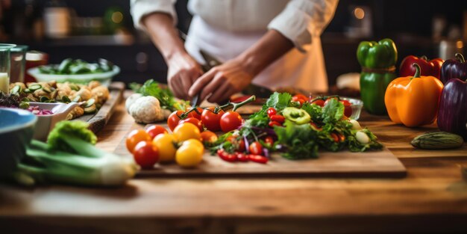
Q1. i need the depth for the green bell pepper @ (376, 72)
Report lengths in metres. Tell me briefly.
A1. 1.57 m or so.

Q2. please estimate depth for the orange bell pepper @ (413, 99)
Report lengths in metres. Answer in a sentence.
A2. It's roughly 1.43 m from the lens.

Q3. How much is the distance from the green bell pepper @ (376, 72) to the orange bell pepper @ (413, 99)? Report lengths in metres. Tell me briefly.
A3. Best guess: 0.16 m.

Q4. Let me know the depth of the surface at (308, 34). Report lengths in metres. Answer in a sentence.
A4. The depth is 1.71 m.

